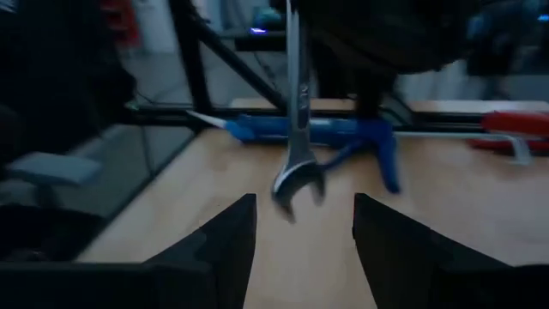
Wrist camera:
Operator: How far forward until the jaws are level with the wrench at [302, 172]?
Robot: about 1.1 centimeters
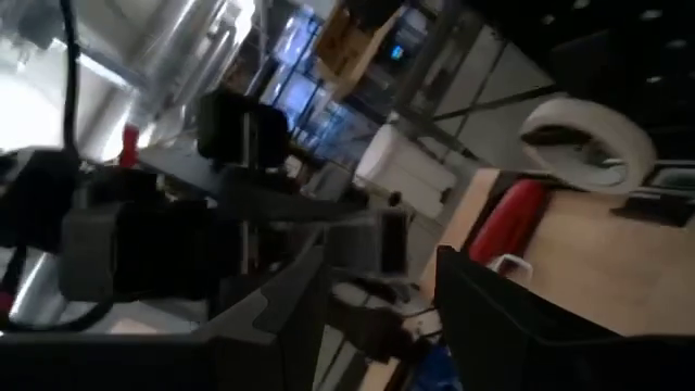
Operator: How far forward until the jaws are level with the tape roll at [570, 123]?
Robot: about 17.8 centimeters
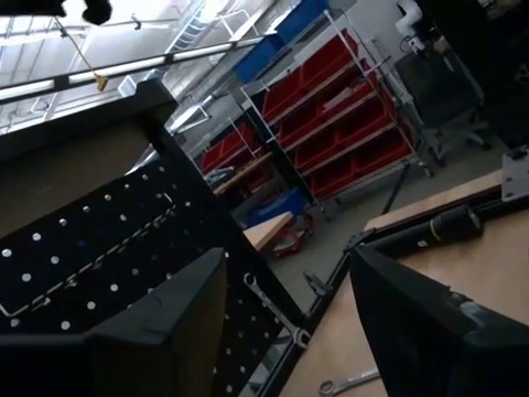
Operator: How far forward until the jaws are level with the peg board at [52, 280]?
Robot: about 23.0 centimeters
